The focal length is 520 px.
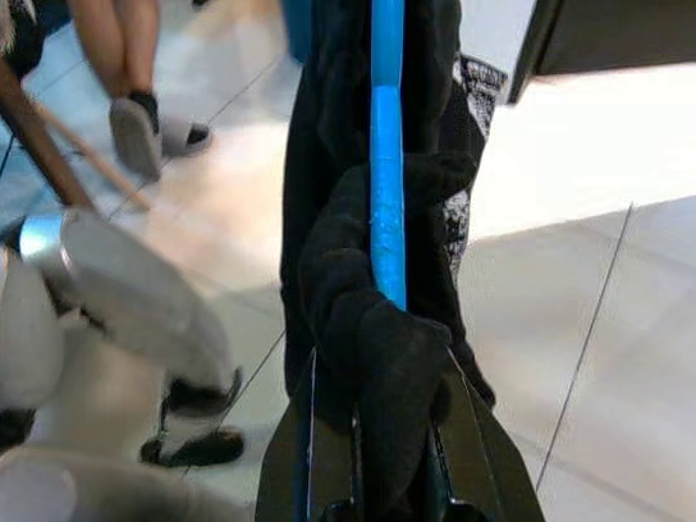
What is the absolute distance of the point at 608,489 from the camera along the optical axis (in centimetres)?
82.5

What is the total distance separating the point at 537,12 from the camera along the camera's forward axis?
1162mm

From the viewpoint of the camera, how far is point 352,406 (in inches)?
2.79

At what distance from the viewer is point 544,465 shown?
843 millimetres

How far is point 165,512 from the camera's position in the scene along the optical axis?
389 millimetres

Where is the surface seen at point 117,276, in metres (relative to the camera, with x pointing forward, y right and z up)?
(0.447, -0.204, -0.014)

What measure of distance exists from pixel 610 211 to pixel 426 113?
111.9 cm

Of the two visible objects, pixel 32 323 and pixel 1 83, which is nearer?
pixel 32 323

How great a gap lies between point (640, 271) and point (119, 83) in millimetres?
1180

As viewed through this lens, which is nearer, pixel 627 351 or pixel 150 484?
pixel 150 484

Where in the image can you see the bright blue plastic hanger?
[389, 140]

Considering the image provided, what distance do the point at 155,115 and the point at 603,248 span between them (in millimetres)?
1002

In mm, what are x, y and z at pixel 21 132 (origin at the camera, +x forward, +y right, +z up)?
(859, -555, 218)

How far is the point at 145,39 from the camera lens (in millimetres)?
1132

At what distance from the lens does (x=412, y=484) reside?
0.068m

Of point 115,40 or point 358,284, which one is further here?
point 115,40

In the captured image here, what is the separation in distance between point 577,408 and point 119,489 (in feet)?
2.549

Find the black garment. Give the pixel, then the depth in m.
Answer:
[344,228], 0.108 m

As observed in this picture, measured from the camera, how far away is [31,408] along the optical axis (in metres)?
0.354
